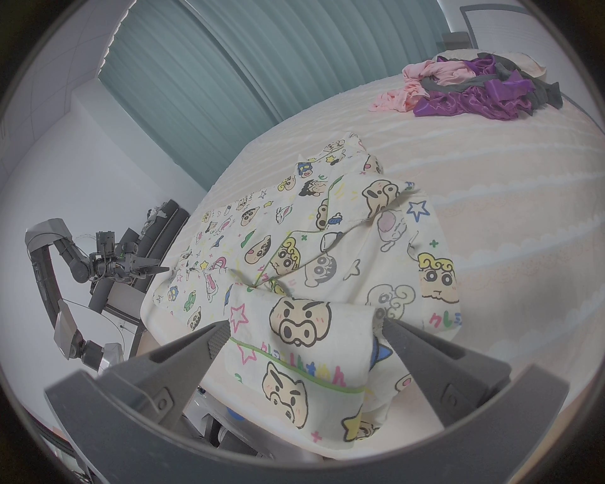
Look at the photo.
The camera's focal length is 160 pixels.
depth margin point x=202, y=158 over point x=410, y=309 (millimetres) = 1718
depth margin point x=223, y=104 over point x=422, y=198 (millimetres) = 1085
depth margin point x=360, y=119 over point x=194, y=325 (millimetres) = 152
point x=163, y=294 z-depth (millimetres) = 353
point x=163, y=294 → point x=202, y=158 length (millimetres) = 2157
